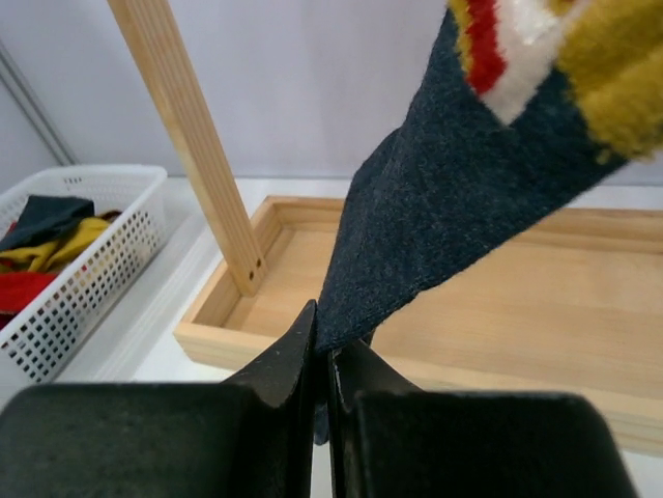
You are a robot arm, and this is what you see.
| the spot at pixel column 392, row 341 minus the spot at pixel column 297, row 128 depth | -25.1 cm |
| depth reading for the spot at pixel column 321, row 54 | 56.3 cm |
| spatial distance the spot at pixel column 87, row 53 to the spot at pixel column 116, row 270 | 42.9 cm |
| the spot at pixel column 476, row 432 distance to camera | 3.1 cm |
